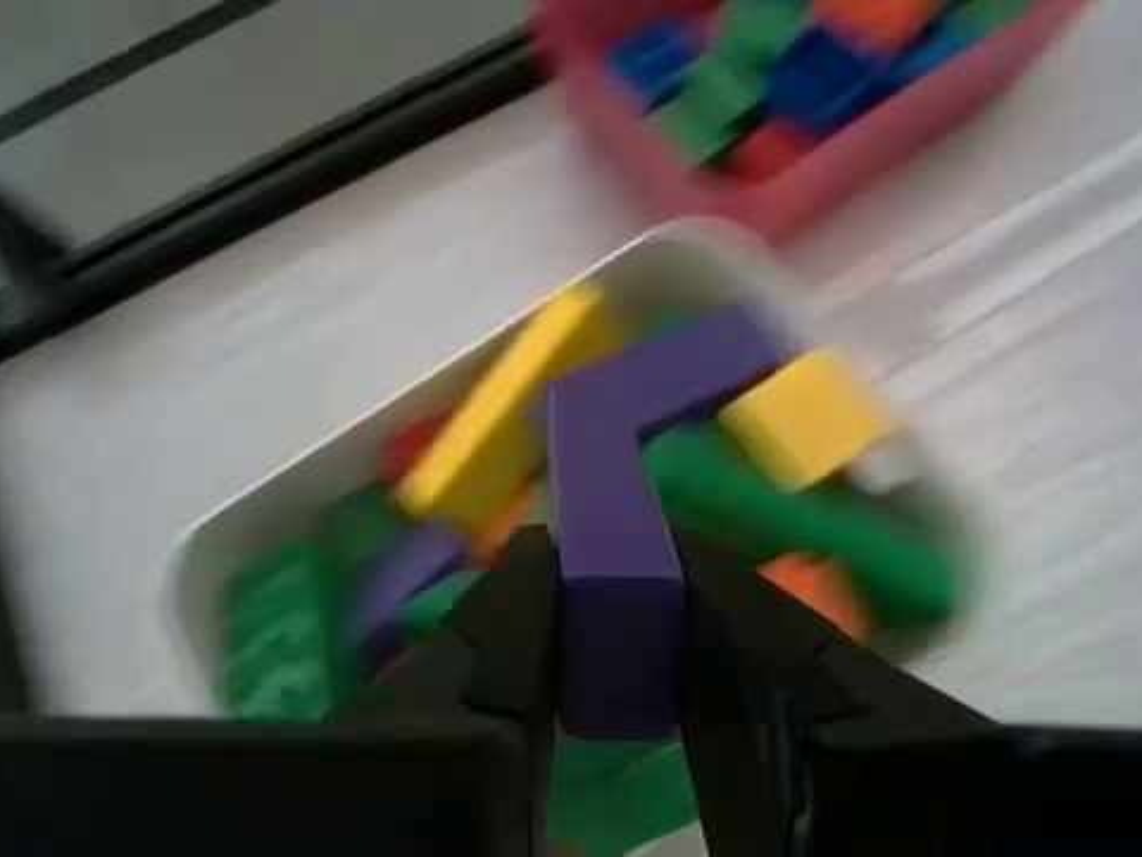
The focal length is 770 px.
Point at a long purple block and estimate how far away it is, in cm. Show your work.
Location: (427, 555)
Edges: (360, 645), (444, 529)
Size in the image = √((444 − 360)² + (645 − 529)²) = 143 px
Real size ≈ 3.9 cm
Depth = focal length × real size ÷ size in the image = 770 × 3.9 ÷ 143 = 21.0 cm
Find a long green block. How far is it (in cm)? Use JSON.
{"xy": [724, 501], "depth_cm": 18.7}
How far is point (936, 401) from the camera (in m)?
0.286
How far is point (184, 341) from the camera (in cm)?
33.4
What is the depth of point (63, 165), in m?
1.405
